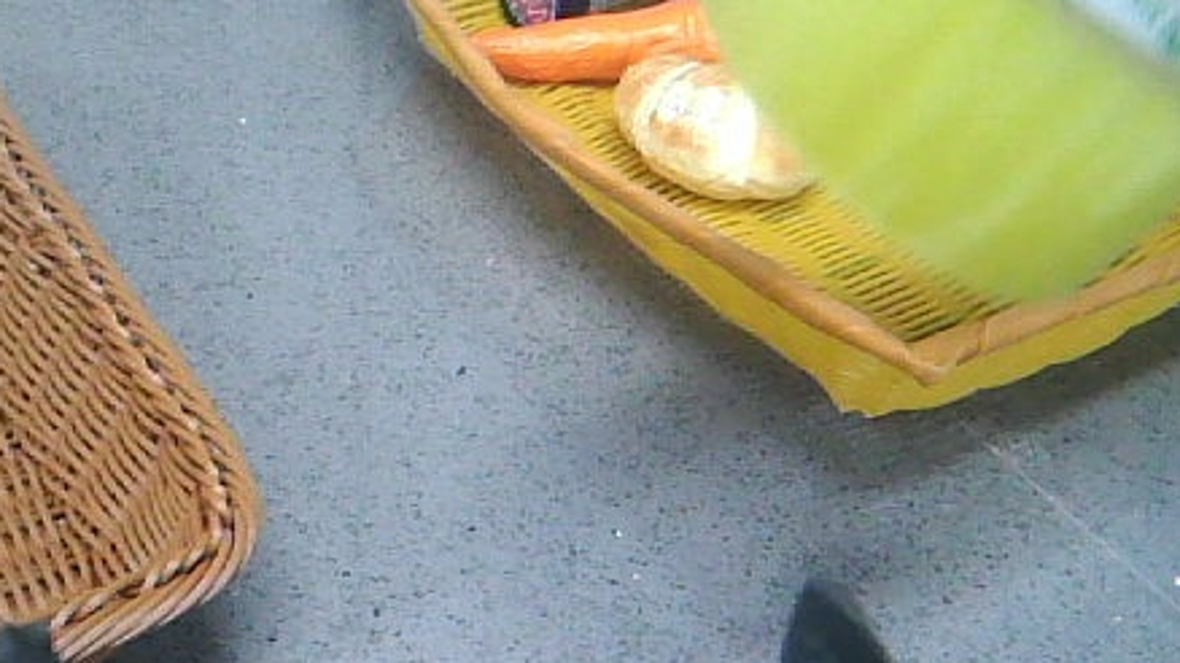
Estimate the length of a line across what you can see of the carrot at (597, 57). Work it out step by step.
Actual size ≈ 3.0 cm
Edges: (591, 15), (601, 81)
Size in the image = sqrt((601 - 591)^2 + (81 - 15)^2) = 67 px
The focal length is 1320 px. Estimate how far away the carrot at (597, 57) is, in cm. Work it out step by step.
Depth = focal length * actual size / size in the image = 1320 * 3.0 / 67 = 59.1 cm
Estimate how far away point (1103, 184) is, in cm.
23.9
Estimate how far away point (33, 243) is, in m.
0.430
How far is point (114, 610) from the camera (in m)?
0.319
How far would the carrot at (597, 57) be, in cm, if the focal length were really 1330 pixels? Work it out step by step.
Depth = focal length * actual size / size in the image = 1330 * 3.0 / 67 = 59.6 cm
